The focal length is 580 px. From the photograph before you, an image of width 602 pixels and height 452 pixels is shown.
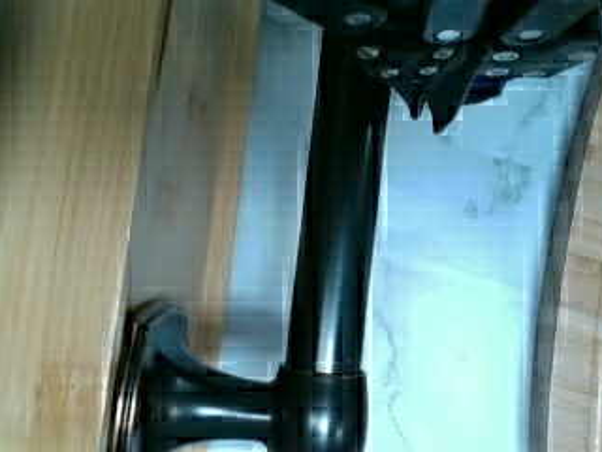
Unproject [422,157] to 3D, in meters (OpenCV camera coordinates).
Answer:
(0.053, -0.030, 0.253)

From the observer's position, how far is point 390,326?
25.0 cm

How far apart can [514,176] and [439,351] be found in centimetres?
8.2

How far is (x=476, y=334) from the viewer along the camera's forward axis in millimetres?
247

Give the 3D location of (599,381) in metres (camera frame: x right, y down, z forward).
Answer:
(0.124, 0.064, 0.240)

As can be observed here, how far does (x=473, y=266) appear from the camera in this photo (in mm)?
249

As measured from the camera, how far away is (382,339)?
0.250m

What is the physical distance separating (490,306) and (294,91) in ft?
0.415

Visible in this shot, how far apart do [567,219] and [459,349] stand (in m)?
0.072

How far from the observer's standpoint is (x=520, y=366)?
0.246m

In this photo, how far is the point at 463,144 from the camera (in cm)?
25.2

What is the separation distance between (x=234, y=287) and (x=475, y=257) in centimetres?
10.5

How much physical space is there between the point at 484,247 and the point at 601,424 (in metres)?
0.086

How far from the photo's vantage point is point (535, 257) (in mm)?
247

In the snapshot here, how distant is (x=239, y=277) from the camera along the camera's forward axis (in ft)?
0.838

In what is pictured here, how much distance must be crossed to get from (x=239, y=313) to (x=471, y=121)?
131mm

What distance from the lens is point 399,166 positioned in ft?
0.831

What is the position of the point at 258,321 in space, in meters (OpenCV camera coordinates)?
(-0.018, 0.041, 0.253)
